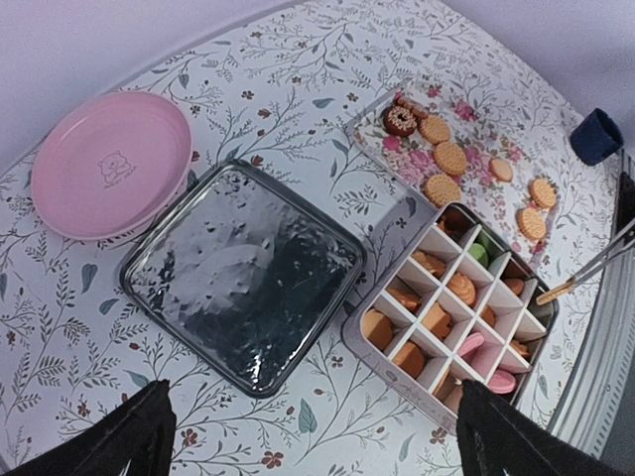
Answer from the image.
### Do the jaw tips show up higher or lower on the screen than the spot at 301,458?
In the picture, the jaw tips appear higher than the spot at 301,458.

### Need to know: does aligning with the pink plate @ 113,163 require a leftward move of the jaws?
Yes

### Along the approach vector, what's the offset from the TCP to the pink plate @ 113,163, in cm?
27.2 centimetres ahead.

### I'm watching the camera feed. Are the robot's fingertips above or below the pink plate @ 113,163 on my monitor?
The robot's fingertips appear below the pink plate @ 113,163 in the picture.

